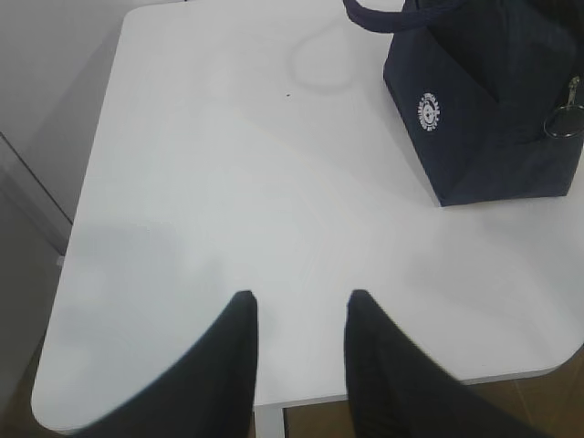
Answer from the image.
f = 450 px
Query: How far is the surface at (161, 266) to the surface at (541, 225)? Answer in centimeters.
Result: 27.1 cm
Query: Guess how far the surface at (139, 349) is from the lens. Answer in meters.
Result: 0.284 m
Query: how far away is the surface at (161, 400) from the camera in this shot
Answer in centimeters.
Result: 7.1 cm
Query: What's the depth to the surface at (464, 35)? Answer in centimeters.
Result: 26.4 cm
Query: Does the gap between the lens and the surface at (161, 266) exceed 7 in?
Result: yes
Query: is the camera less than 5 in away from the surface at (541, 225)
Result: no
